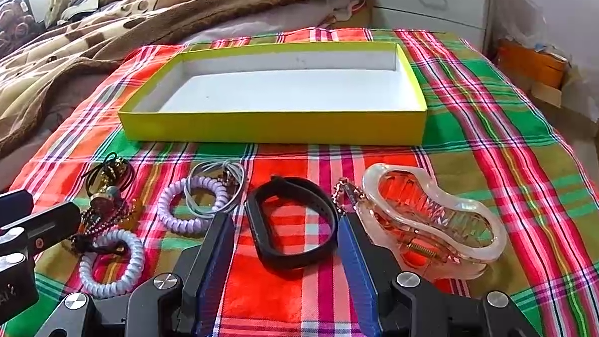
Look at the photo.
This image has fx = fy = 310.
the yellow box located at 267,91 is the destination; in depth from the camera, the black wristband goes farther
Toward the black wristband, the yellow box located at 267,91 must move in the image in this vertical direction: down.
